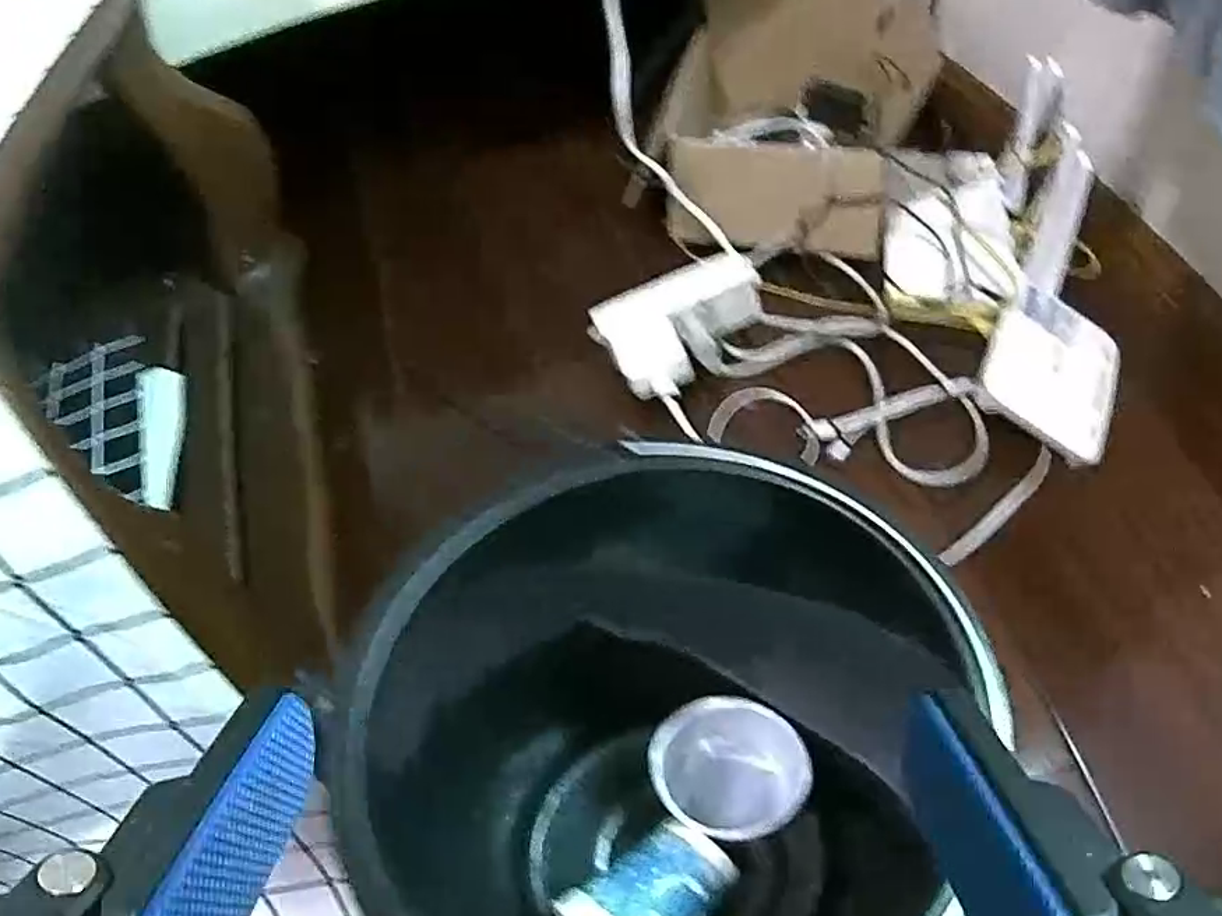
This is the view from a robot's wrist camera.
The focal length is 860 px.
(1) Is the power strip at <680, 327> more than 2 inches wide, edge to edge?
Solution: yes
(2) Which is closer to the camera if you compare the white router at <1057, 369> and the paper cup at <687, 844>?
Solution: paper cup
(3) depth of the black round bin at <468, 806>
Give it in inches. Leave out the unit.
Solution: 16.0
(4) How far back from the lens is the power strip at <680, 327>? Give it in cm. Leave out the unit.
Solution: 67.5
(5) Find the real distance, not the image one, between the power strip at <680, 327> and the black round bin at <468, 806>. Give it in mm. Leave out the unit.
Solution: 410
